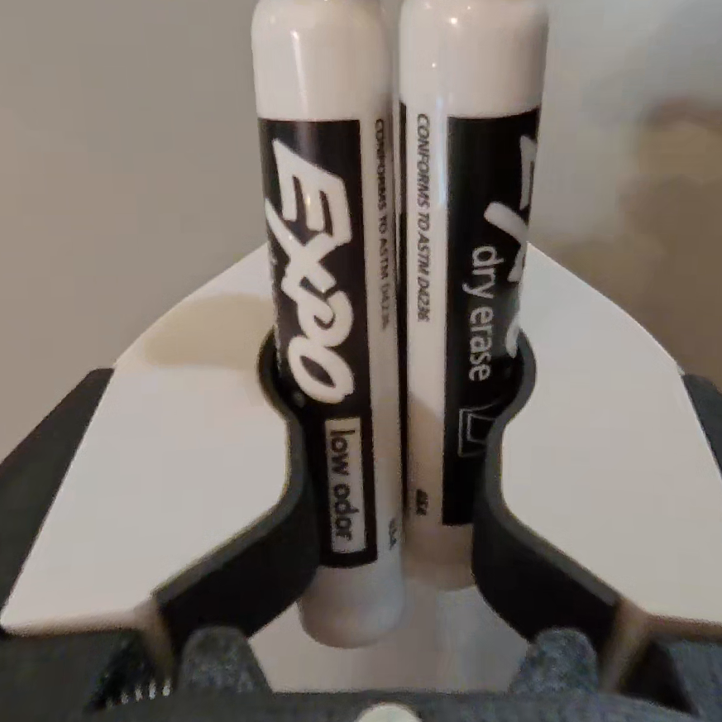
From where the picture was taken, the surface at 221,569 is about 2.8 inches away.
The surface at 537,107 is at a depth of 2.9 inches.
The distance between the lens and the surface at 572,328 is 3.9 inches.
The camera sees the surface at 660,548 at a depth of 2.8 inches.
When the surface at 445,598 and the surface at 27,80 are compared by camera distance, the farther is the surface at 27,80.
